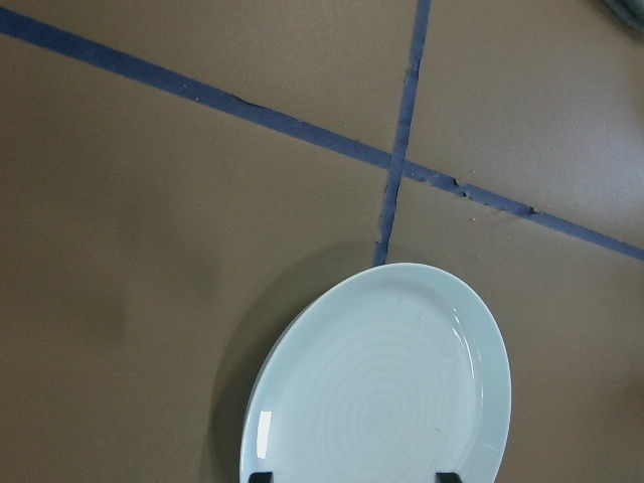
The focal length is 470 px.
Of the two, the surface at (366, 178) and the surface at (553, 349), the one nearest the camera is the surface at (366, 178).
Between the plate located at (381, 392) and the surface at (401, 359), the distance is 2 cm.
Checking the plate located at (381, 392) against the surface at (530, 272), the one with less depth is the plate located at (381, 392).
In this photo, of the surface at (16, 94) and the surface at (169, 327), the one closer to the camera is the surface at (16, 94).
Seen from the camera, the surface at (401, 359) lies at a depth of 28 cm.
The distance separating the surface at (553, 349) and the surface at (16, 94) is roughly 38 cm.
The surface at (207, 368) and the surface at (169, 327) sit about 3 cm from each other.
